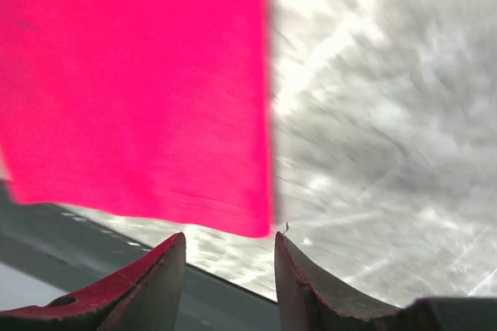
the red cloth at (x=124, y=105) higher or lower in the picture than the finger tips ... higher
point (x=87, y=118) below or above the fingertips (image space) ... above
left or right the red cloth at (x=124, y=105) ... left
